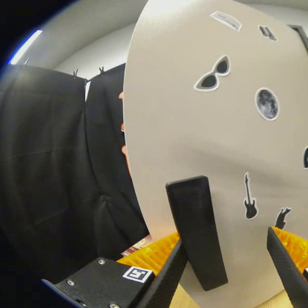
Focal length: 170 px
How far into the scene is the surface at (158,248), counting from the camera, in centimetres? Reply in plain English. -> About 11.3 cm from the camera.
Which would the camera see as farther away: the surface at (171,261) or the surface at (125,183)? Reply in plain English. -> The more distant is the surface at (125,183).
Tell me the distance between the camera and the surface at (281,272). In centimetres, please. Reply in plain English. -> 6.2 cm, roughly.
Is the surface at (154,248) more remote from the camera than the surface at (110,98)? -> No.
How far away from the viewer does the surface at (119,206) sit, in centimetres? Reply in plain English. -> It's 106.7 cm away.
